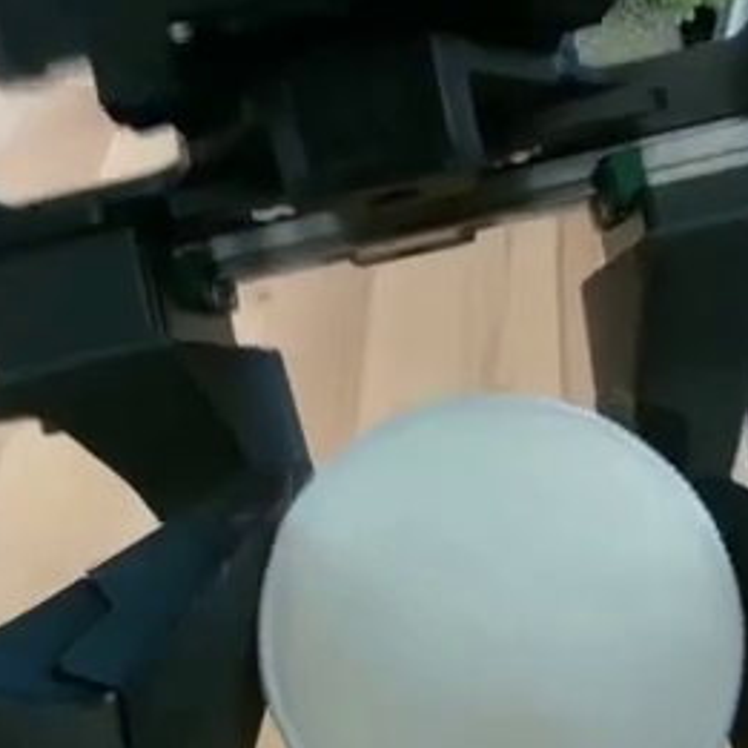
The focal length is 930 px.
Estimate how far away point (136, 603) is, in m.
0.07
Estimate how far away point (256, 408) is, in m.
0.14
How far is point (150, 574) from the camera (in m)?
0.08
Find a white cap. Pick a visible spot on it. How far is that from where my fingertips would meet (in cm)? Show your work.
Where the fingertips would meet: pixel (488, 522), depth: about 11.0 cm
White cap: pixel (505, 631), depth: about 9.2 cm
Ahead = object depth - fingertip depth = 9.2 - 11.0 = -1.8 cm
Right of the fingertips: about 0.0 cm
Down from the fingertips: about 0.8 cm
Distance = sqrt(ahead^2 + right^2 + down^2) = sqrt((-1.8)^2 + 0.0^2 + 0.8^2) = 2.0 cm
